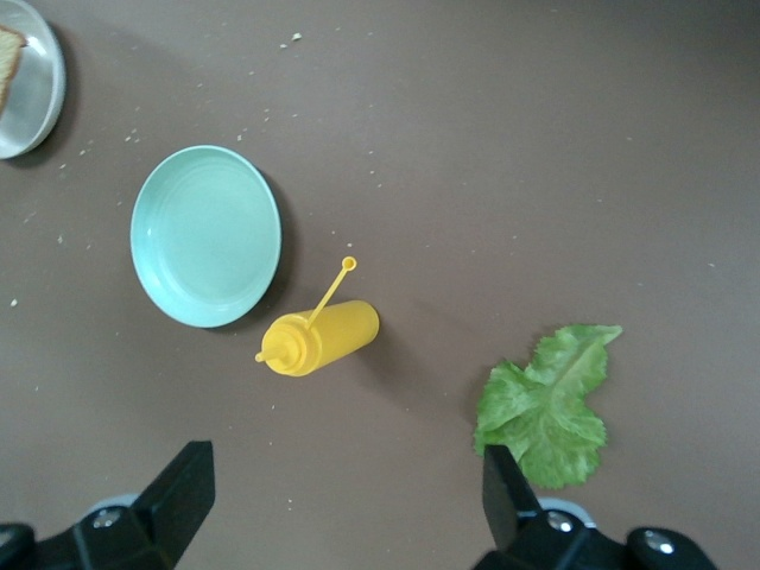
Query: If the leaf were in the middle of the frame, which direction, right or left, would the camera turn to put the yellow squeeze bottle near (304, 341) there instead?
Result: left
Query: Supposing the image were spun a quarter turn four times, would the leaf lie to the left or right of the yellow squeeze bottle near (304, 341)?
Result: right
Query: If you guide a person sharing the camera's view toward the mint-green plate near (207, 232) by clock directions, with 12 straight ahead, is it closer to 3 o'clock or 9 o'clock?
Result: 9 o'clock
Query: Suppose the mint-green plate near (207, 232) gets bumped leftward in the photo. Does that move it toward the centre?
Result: no
